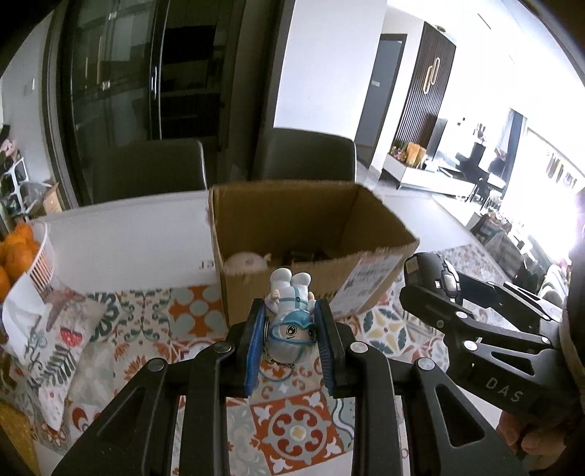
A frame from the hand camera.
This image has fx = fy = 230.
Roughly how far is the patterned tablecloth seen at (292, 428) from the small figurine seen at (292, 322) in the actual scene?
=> 205 millimetres
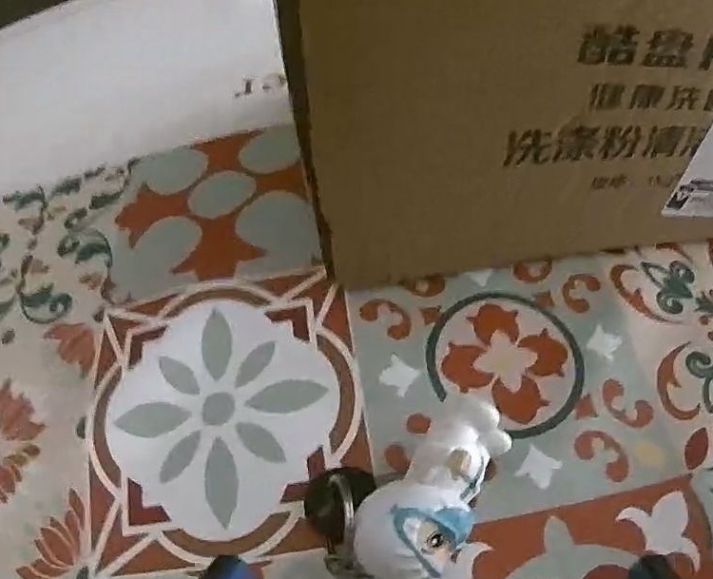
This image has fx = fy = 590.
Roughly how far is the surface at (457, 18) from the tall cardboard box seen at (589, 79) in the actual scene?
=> 42 millimetres
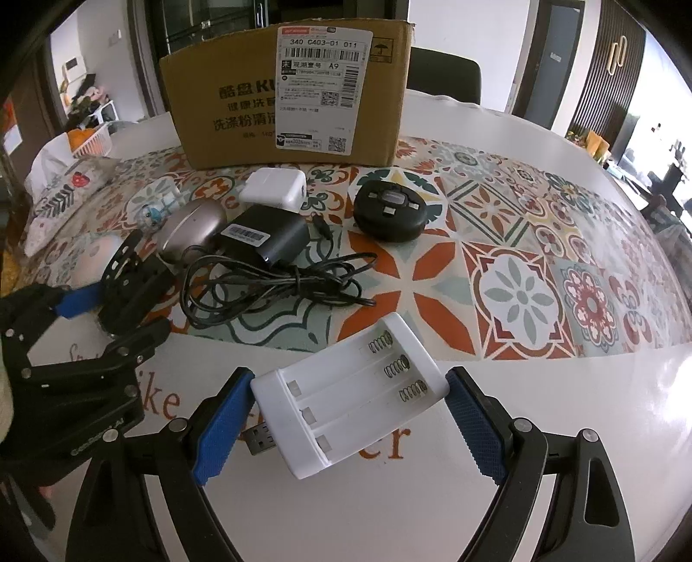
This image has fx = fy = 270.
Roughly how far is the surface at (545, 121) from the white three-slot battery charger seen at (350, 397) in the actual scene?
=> 3984 millimetres
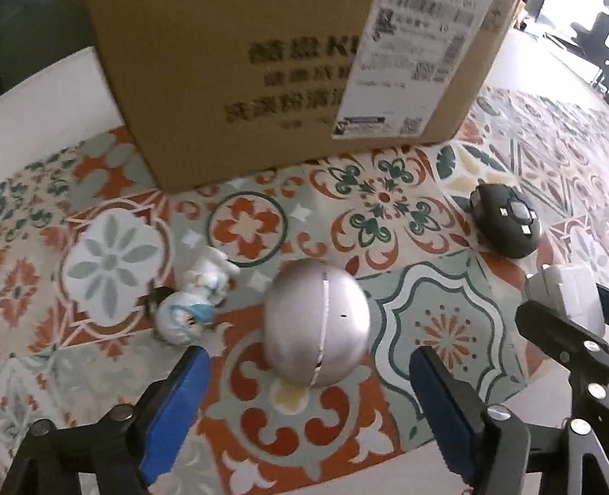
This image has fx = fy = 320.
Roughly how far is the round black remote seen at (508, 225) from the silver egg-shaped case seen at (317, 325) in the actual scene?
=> 140 millimetres
